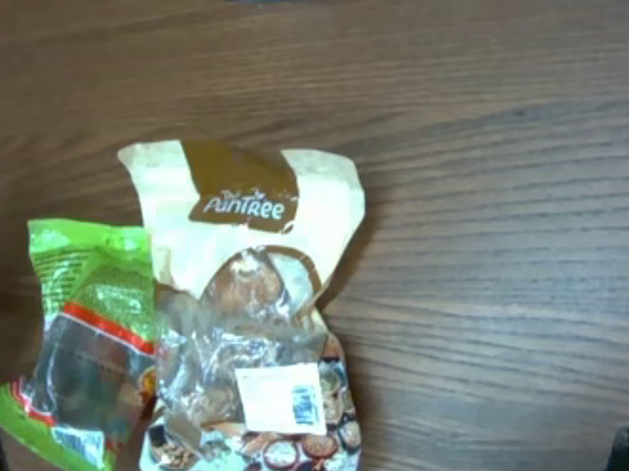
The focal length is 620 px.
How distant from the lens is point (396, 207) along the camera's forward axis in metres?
0.386

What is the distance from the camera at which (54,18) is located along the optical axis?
0.534 m

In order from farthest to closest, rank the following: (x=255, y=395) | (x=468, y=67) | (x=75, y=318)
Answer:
(x=75, y=318)
(x=468, y=67)
(x=255, y=395)

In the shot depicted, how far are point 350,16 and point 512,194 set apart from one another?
16.8 centimetres

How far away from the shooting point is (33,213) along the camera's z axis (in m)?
0.498

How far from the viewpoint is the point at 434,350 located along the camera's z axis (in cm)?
36.1

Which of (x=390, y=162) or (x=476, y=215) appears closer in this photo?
(x=476, y=215)

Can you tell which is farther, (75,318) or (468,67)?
(75,318)

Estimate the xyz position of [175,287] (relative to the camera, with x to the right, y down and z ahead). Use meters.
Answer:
(-0.084, 0.032, 0.371)

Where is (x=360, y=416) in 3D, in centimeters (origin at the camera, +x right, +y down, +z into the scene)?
(2.7, 10.9, 37.0)

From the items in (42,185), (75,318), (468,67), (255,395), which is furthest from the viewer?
(42,185)

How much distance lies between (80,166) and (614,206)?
384mm

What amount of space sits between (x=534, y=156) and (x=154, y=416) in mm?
278

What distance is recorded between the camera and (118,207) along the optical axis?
0.466 metres

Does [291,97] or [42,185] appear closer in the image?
[291,97]

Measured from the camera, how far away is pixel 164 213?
1.306ft

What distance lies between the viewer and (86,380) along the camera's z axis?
1.317 feet

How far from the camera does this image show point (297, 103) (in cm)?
42.7

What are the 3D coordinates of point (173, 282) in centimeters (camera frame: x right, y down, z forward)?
(-8.6, 2.8, 37.3)

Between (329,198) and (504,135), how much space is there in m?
0.111

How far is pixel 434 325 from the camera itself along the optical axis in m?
0.364

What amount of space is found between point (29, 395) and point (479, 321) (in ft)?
0.952

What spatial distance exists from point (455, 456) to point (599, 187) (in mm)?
171
